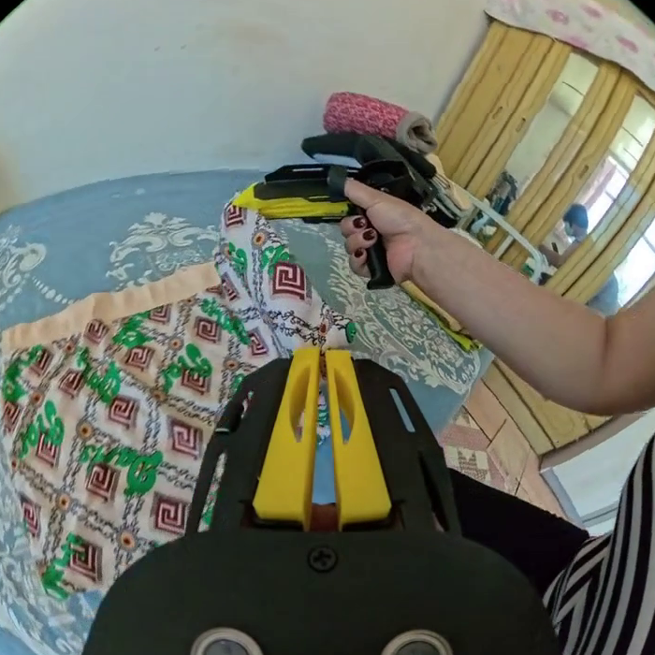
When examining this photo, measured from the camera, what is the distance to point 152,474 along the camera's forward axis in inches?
7.74

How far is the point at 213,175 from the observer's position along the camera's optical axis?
0.724 metres

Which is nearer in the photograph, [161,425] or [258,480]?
[258,480]

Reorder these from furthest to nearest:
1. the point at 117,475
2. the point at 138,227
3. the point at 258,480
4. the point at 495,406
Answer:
the point at 495,406
the point at 138,227
the point at 117,475
the point at 258,480

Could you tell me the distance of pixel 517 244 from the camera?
1.038 meters

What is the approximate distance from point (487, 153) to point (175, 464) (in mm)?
1548

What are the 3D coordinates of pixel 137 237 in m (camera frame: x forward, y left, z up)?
(0.426, 0.370, 0.190)

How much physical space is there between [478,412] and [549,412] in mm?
524

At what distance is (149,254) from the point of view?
1.348ft

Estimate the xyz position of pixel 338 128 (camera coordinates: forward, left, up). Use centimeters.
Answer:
(72.3, -3.7, 64.3)

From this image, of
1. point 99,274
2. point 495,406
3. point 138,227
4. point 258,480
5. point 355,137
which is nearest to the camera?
point 258,480

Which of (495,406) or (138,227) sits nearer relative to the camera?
(138,227)

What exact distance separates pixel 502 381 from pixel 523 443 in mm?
435

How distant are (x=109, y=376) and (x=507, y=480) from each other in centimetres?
163.0

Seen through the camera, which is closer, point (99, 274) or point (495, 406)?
point (99, 274)

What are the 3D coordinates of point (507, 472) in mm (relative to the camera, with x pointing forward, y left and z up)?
(1074, -983, -739)

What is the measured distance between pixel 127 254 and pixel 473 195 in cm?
137.0

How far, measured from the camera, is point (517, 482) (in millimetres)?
1059

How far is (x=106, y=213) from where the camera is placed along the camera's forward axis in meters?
0.438

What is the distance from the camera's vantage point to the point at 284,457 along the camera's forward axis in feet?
0.230

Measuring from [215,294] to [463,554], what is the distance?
42.1 cm

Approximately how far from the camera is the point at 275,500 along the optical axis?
58 millimetres

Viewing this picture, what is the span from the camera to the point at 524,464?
1.169 metres
